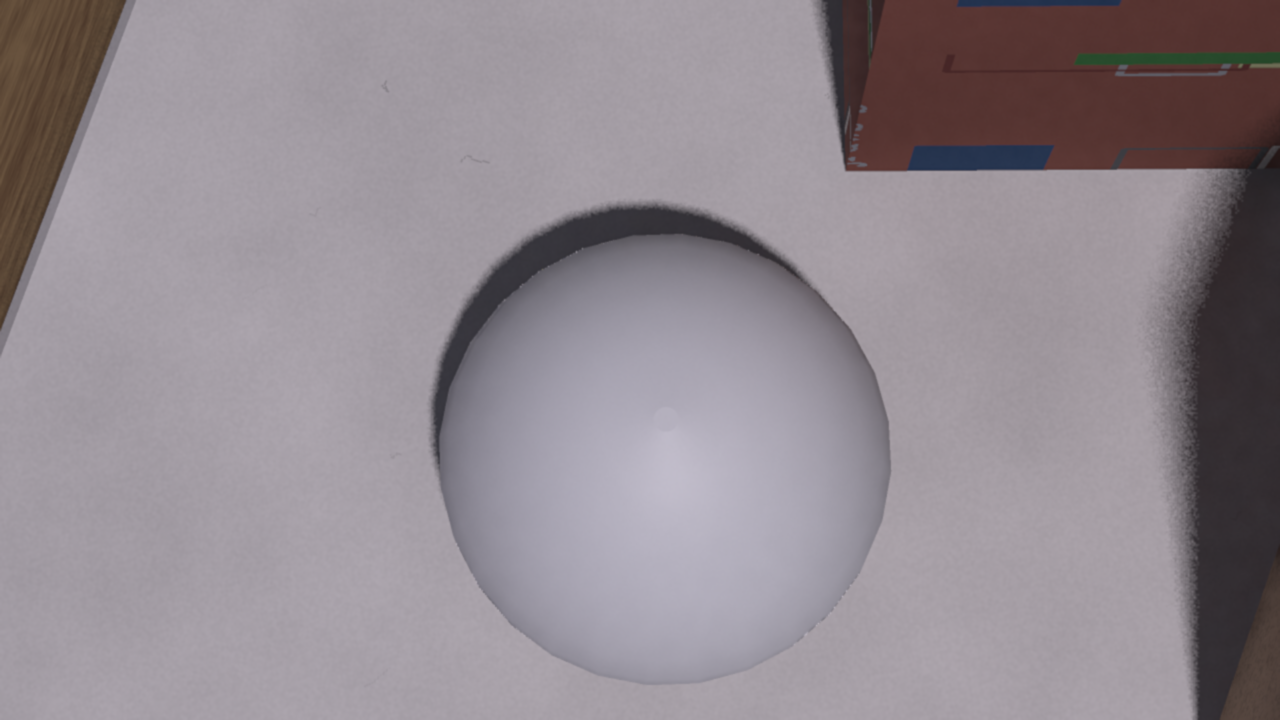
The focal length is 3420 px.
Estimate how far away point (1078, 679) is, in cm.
53.2
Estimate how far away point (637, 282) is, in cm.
48.4
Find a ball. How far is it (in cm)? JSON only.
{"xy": [665, 459], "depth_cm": 47.2}
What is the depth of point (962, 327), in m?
0.54
